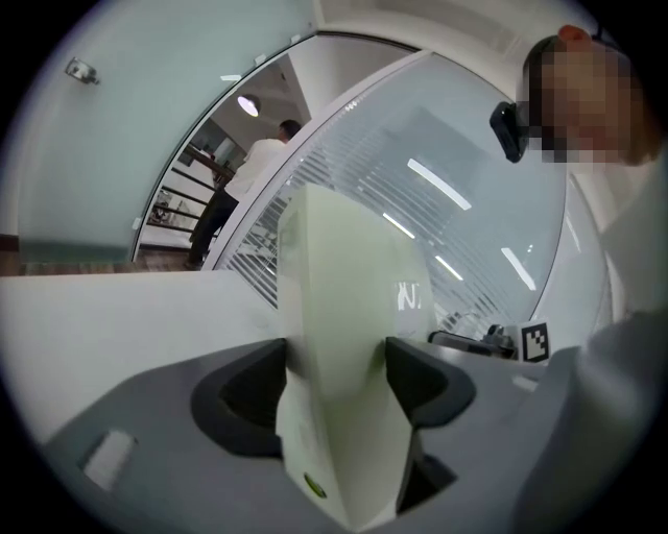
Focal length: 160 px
Q1. If I'm looking through this camera, how far away is the spot at pixel (468, 260)? Measure in centimeters. Tell me briefly.
A1. The depth of the spot at pixel (468, 260) is 41.2 cm.

Q2. Is it more than 70 cm from the camera to the spot at pixel (449, 191)?
A2. no

Q3. Quick one: depth of the spot at pixel (225, 261)? Measure in centimeters. Tell me briefly.
A3. The spot at pixel (225, 261) lies at roughly 49.8 cm from the camera.

Q4. Can you tell if the spot at pixel (458, 250) is more than 30 cm away from the camera?
A4. yes

Q5. Tell me how far into the scene the spot at pixel (468, 178) sits, measured from the camera. Measure in centimeters. Tell me briefly.
A5. The spot at pixel (468, 178) sits 40.6 cm from the camera.

Q6. Determine whether the spot at pixel (243, 296) is positioned at a distance of less than 20 cm from the camera.
A6. no

